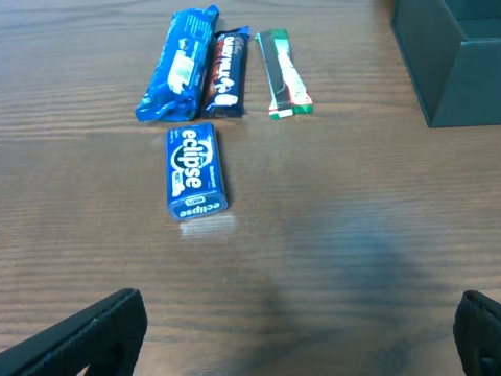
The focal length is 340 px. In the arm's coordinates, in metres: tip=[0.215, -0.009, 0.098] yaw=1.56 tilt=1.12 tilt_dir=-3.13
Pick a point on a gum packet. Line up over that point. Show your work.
Gum packet: at (195, 171)
Where the gripper would land: below the image
Offset right in the image: about -0.075 m
Offset up in the image: about 0.126 m
Image right, in the arm's axes = (cos(yaw), sin(yaw)) = (cos(1.56), sin(1.56)) = (0.011, 1.000)
Image up, in the arm's axes = (-sin(yaw), cos(yaw)) = (-1.000, 0.011)
Move = offset right * image right + offset up * image up = -0.075 * (0.011, 1.000) + 0.126 * (-1.000, 0.011) = (-0.127, -0.074) m
Goal = tip + move = (0.215, -0.009) + (-0.127, -0.074) = (0.088, -0.083) m
Length of the move = sqrt((-0.127)^2 + (-0.074)^2) = 0.147 m
Lined up before moving (within 0.02 m)? 0.147 >= 0.02, so no
